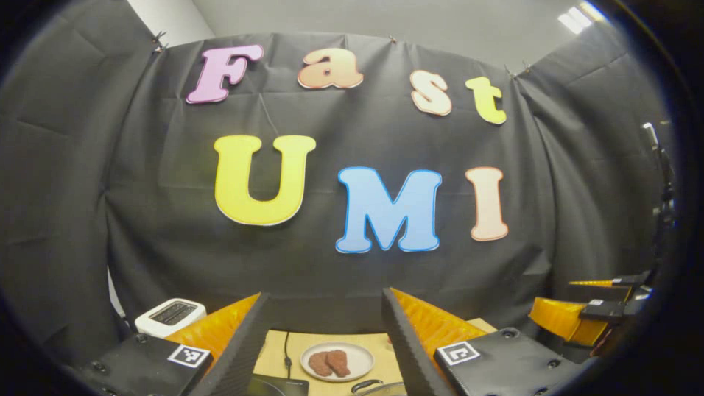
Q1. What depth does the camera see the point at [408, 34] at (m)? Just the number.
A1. 1.498

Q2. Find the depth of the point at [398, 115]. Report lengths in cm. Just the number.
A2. 78.6

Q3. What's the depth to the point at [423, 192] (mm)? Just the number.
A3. 789

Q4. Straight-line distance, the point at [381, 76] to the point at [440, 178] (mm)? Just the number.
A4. 485

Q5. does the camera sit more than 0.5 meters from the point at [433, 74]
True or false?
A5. True

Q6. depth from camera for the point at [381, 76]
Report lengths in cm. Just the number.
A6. 77.8

